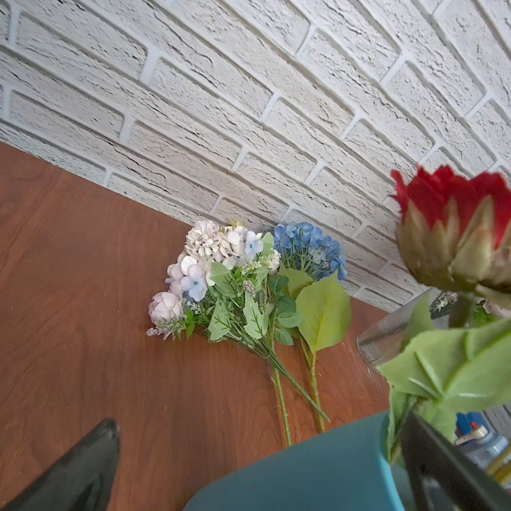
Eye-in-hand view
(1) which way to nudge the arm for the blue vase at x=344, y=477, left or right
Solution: right
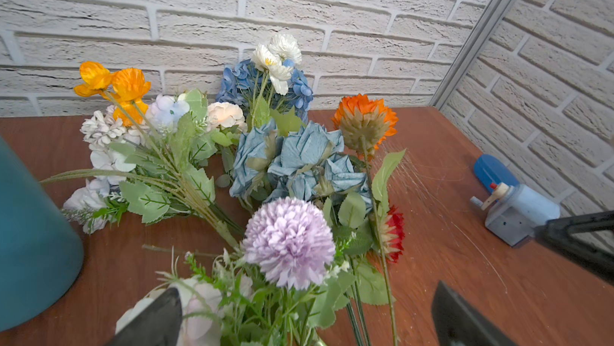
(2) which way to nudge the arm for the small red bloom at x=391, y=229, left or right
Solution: right
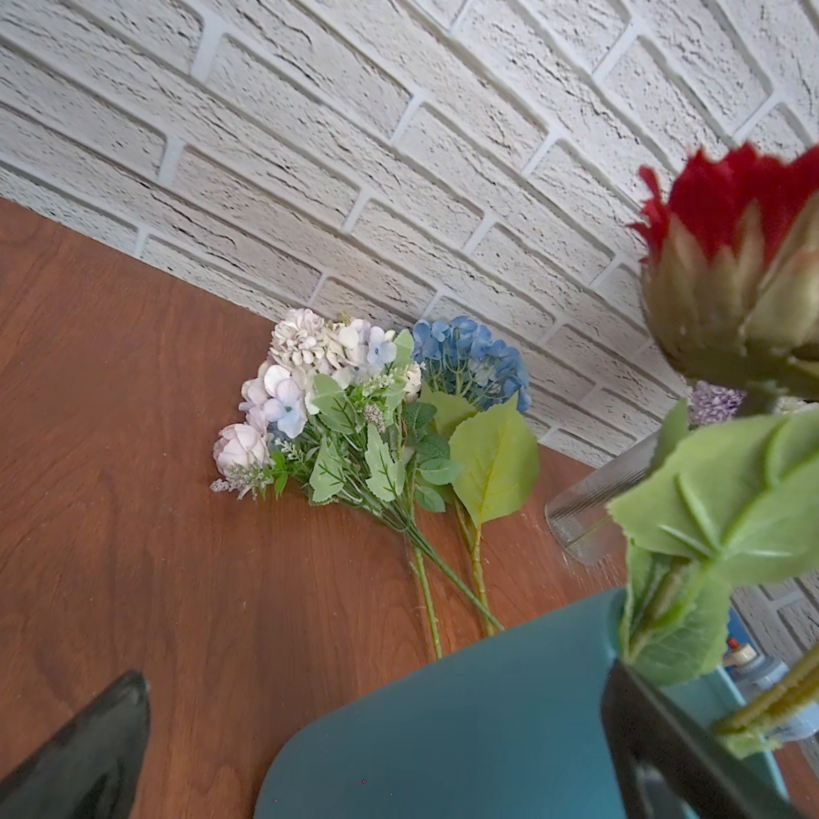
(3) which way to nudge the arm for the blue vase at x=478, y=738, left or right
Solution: right
